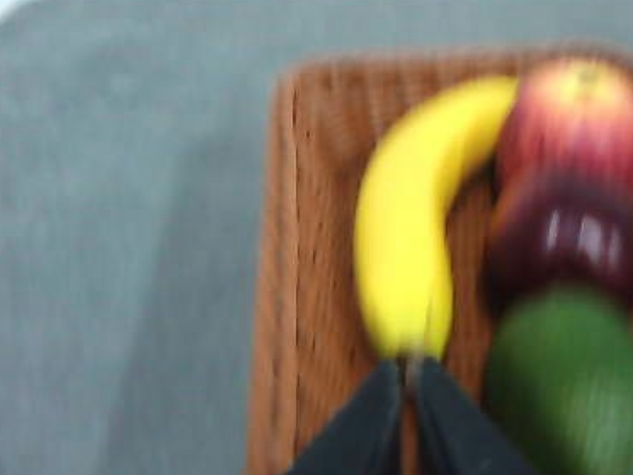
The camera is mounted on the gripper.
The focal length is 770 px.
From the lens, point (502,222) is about 29.2 centimeters away.
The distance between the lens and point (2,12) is 72.9 centimeters.
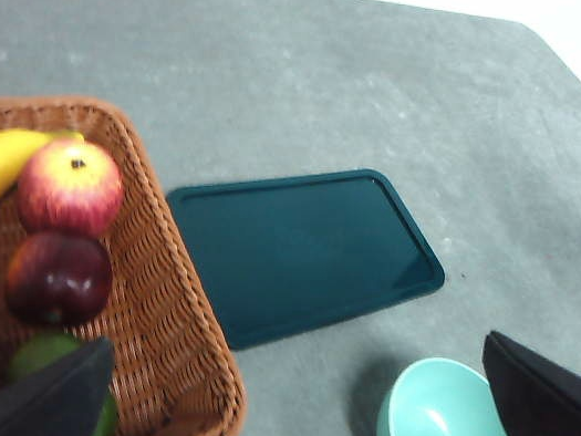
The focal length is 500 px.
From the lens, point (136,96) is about 52.4 centimeters away.
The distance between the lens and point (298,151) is 56.9 centimeters.
